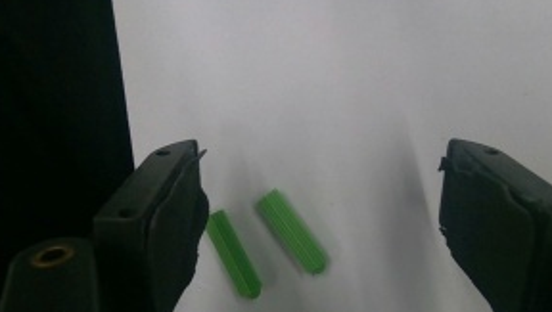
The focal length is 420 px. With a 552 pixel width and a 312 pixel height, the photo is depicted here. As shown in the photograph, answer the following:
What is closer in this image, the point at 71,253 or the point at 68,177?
the point at 71,253

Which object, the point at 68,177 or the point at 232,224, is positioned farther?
the point at 68,177

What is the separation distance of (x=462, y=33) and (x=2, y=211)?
0.231 metres

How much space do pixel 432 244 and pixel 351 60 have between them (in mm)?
56

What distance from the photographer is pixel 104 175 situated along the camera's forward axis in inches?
9.19

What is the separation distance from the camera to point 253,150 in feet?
0.397

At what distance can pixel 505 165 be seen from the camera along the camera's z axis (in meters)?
0.078

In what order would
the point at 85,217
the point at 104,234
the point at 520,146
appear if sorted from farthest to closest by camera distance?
the point at 85,217 > the point at 520,146 > the point at 104,234

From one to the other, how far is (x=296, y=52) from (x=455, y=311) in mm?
85

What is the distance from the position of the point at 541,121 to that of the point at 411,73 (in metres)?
0.038

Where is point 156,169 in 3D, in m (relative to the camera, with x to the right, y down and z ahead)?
(-0.024, 0.003, 0.086)

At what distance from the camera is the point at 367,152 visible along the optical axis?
11.8cm

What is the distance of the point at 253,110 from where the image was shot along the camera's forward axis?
12.2cm

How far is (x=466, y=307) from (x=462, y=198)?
0.046m

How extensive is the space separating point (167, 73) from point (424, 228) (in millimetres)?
87

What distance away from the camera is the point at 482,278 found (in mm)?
78

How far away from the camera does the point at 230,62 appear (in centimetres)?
12.3

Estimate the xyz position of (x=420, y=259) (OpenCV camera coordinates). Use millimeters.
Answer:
(40, 28, 114)

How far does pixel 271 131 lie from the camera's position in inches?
4.76

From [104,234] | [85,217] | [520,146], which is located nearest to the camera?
[104,234]

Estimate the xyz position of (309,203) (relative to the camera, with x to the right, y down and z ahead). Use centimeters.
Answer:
(1.0, 1.3, 11.9)

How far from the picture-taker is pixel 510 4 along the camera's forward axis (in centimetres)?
11.6

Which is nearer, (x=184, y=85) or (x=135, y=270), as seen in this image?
(x=135, y=270)
